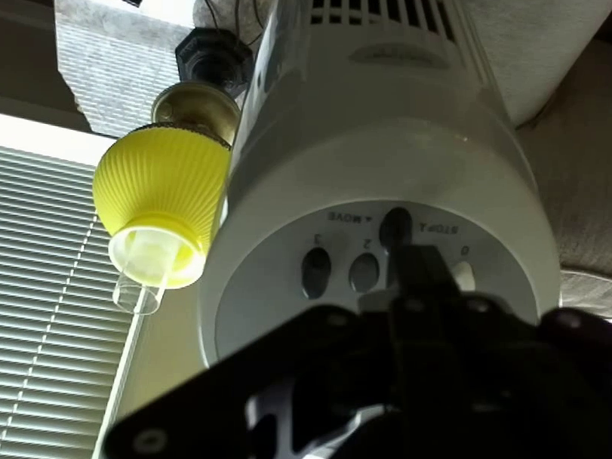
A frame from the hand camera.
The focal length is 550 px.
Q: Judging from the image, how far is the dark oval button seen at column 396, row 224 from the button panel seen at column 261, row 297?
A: I'd say 0.060m.
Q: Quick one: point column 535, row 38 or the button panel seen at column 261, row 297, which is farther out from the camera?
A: Point column 535, row 38 sits farther back.
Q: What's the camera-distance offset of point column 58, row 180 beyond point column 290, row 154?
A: Estimated 0.911m.
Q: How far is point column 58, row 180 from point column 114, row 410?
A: Around 0.495m.
